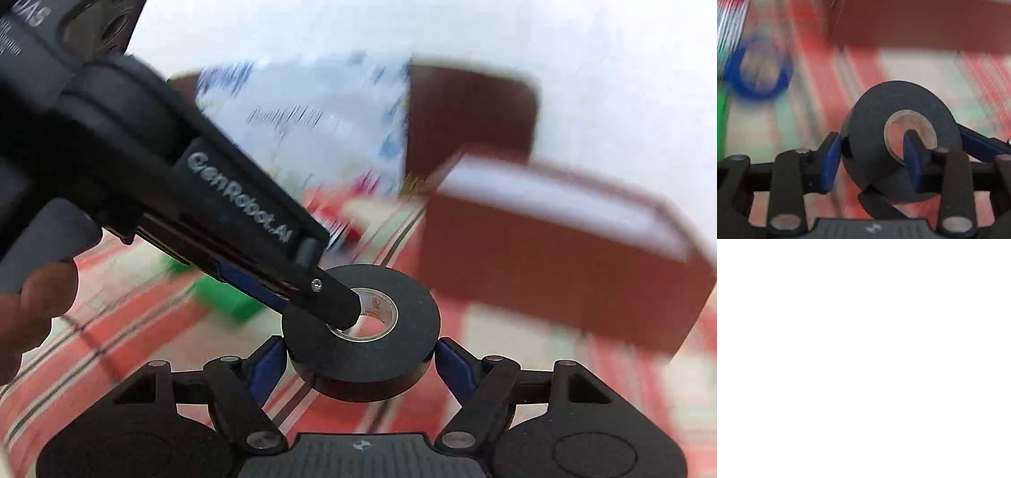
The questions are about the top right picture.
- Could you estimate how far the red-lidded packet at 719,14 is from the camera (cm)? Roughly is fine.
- 22 centimeters
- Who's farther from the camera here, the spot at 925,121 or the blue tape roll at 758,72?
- The blue tape roll at 758,72
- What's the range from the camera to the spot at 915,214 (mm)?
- 219 millimeters
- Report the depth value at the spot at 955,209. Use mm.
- 69 millimeters
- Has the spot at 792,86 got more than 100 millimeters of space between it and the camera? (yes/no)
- Yes
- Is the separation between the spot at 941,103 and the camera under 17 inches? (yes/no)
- Yes
